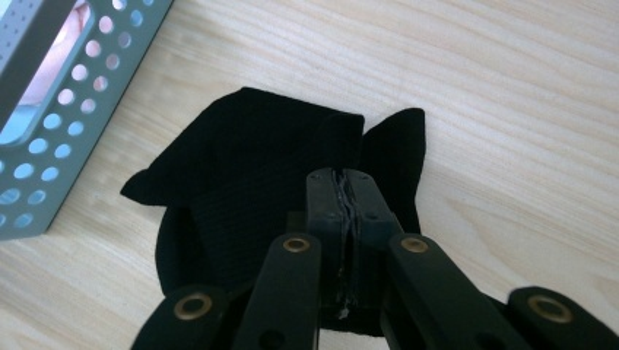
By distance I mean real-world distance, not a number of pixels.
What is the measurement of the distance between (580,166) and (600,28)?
83 millimetres

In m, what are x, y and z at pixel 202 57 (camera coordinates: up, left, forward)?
(0.076, 0.069, 0.206)

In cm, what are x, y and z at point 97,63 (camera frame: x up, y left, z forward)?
(6.2, 11.9, 17.6)

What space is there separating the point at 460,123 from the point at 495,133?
20 millimetres

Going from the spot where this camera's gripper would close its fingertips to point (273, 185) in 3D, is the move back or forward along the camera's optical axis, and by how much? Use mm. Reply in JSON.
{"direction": "forward", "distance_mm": 69}

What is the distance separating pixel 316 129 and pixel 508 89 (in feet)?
0.379

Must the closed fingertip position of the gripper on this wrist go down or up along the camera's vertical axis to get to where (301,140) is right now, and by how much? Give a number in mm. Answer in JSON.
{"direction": "up", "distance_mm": 26}

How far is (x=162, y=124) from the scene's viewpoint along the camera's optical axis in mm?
203

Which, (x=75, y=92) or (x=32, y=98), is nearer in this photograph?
(x=75, y=92)

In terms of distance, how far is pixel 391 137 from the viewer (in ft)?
0.598

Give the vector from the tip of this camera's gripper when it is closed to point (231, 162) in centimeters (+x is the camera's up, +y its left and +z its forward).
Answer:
(1.4, 5.5, 7.6)

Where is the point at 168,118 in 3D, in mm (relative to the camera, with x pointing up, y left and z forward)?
(36, 90, 203)

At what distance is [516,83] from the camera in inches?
7.28

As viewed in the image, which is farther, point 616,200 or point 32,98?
point 32,98

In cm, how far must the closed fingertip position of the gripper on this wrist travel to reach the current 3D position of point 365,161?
7.6

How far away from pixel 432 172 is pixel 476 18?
0.099 m

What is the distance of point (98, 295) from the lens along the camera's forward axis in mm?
194

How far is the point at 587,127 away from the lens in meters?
0.178

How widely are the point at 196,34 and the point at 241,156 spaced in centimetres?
9.1

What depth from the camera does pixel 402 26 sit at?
0.641ft

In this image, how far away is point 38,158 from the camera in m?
0.170

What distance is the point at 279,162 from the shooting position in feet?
0.604

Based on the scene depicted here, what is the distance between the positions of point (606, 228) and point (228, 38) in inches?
9.70

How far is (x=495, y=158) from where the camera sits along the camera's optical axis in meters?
0.181
